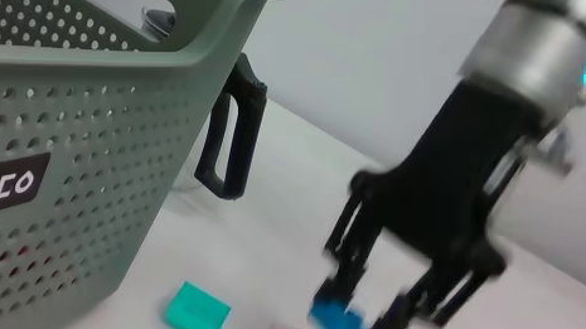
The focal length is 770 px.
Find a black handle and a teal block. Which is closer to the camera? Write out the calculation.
Black handle: pixel (248, 92), depth ~ 55.6 cm
Teal block: pixel (195, 313), depth ~ 43.6 cm
Depths: 43.6 < 55.6
Closer to the camera: teal block
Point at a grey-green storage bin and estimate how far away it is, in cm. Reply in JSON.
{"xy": [0, 168], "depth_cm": 26.9}
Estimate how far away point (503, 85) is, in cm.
39.7
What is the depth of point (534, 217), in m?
0.881
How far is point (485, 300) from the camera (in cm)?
67.8
